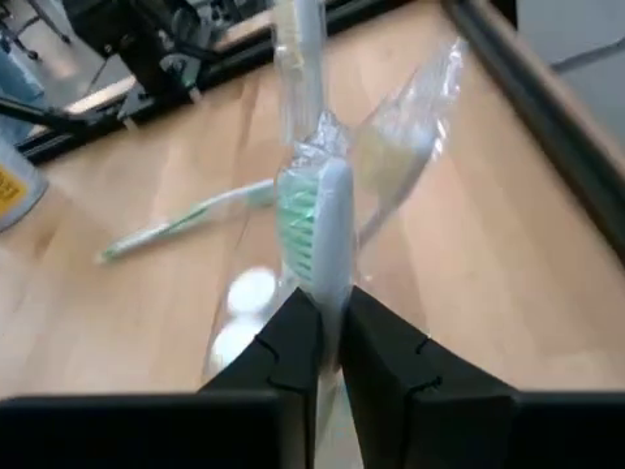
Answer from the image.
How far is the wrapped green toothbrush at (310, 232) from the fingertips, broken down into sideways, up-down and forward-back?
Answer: Left by 6 millimetres, up by 22 millimetres, back by 5 millimetres
